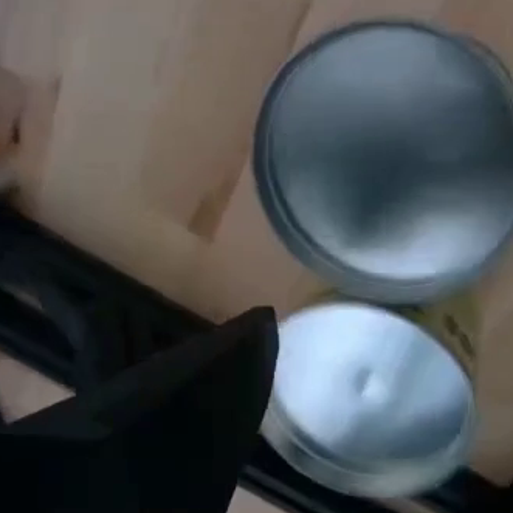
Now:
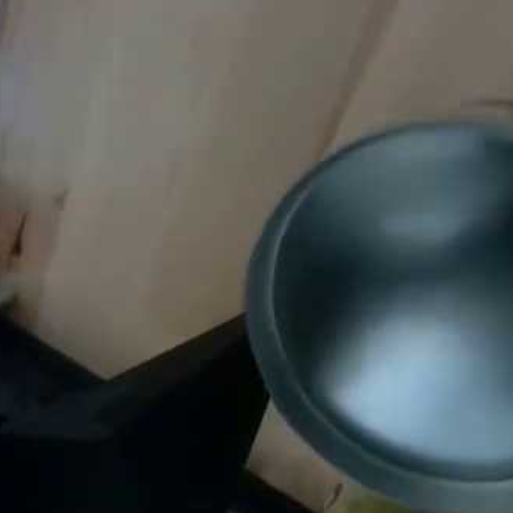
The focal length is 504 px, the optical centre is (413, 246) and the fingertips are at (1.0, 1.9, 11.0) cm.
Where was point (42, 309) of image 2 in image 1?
[41, 198]
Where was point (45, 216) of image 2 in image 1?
[41, 105]
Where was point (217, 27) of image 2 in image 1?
out of view
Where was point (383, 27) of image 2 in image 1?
out of view
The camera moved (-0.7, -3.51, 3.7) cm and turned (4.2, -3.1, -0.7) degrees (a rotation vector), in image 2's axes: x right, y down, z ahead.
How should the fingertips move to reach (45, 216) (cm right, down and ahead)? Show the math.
Match in image 1: (41, 105)
Lens distortion: small
Corrected for the turn = (41, 105) rotated by (-4.2, 3.1, 0.7) degrees = (89, 144)
Shift in y = 144 - 216 = -72 px
Pixels from centre = 144 - 246 = -102 px
Depth = (focal length × move down - pixels from centre × move ahead) / shift = (504 × (-3.51) - (-102) × 3.7) / (-72) = (-1769.04 - (-377.4)) / (-72) = -1391.64 / (-72) = 19.3 cm
Right of the camera ≈ -14.3 cm
Down from the camera ≈ -1.2 cm
From the fingertips = (right, down, depth) - fingertips = (-14.3, -1.2, 19.3) - (1.0, 1.9, 11.0) = (-15.3, -3.1, 8.3) cm
Between the fingers? no
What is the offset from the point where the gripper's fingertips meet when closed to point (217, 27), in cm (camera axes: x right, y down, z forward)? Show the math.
Match in image 1: out of view, so can't triangulate
Depth by eye ≈ 16.1 cm
Right of the camera = (x - centre x) × depth / focal length = (217 - 413) × 16.1 / 504 = -6.3 cm
Down from the camera = (y - centre y) × depth / focal length = (27 - 246) × 16.1 / 504 = -7.0 cm
From the fingertips = (right, down, depth) - fingertips = (-6.3, -7.0, 16.1) - (1.0, 1.9, 11.0) = (-7.3, -8.9, 5.1) cm
Between the fingers? no
